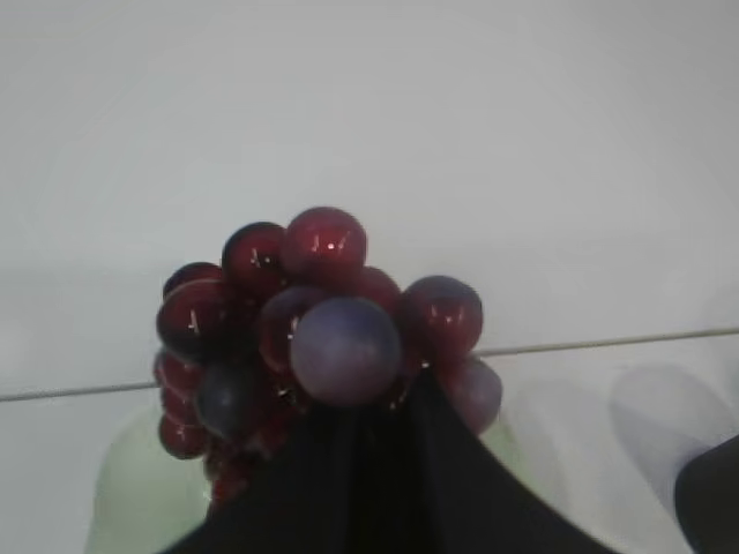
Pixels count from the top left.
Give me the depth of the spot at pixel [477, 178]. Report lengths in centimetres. roughly 47 centimetres
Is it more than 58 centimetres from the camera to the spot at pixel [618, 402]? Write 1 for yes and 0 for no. 0
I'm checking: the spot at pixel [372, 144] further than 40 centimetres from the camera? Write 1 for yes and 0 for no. 1
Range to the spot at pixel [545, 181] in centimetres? roughly 48 centimetres
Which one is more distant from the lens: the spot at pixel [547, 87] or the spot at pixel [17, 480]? the spot at pixel [547, 87]
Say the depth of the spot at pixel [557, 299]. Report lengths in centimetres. roughly 41 centimetres
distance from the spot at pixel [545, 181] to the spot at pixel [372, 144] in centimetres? roughly 15 centimetres
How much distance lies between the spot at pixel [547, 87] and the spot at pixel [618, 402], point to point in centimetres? roughly 31 centimetres
